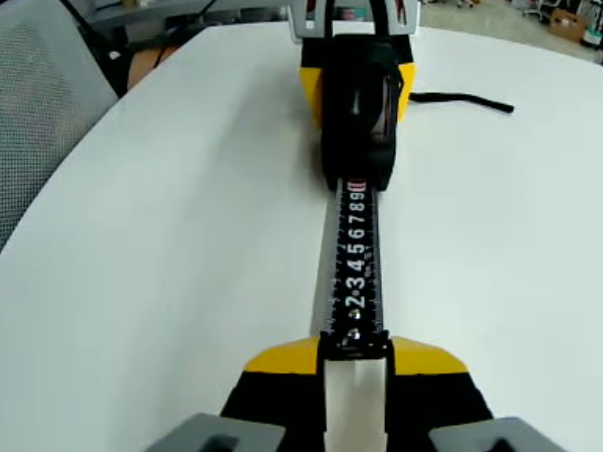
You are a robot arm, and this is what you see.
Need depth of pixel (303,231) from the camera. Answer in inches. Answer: 7.6 inches
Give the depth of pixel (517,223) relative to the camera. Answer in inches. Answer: 7.1 inches
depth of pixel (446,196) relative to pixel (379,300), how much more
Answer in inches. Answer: 2.4 inches
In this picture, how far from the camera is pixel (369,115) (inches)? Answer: 6.9 inches
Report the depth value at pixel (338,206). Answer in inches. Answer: 7.1 inches
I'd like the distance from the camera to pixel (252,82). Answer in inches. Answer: 12.9 inches
